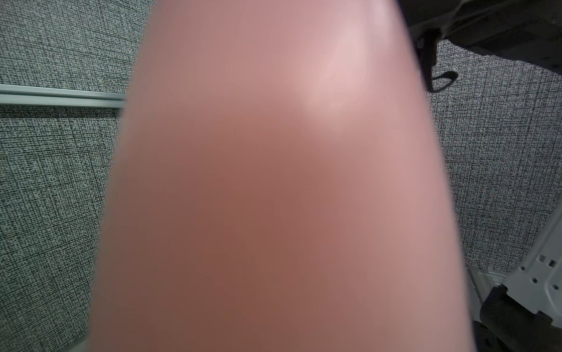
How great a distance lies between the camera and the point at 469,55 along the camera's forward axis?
1.505ft

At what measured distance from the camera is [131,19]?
50.0cm

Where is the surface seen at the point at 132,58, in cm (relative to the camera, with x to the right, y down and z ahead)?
(-36.6, -27.0, 50.7)

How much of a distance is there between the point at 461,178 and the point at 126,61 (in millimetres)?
887

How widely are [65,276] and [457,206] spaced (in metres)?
0.949

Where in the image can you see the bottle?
(274, 182)

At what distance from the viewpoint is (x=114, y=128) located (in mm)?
489

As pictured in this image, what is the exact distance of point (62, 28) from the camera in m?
0.409

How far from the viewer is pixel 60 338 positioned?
1.394 feet

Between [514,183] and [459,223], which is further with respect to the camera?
[459,223]

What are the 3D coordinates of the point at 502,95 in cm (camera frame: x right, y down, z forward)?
(51.0, -17.5, 44.3)

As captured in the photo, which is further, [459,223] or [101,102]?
[459,223]

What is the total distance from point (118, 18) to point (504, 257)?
43.05 inches

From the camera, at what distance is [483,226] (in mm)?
499

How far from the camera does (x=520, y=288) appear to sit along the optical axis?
0.250 metres

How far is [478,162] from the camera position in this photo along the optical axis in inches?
19.03

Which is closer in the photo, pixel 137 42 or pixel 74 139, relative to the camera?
pixel 74 139

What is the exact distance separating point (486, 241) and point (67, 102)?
100.8cm
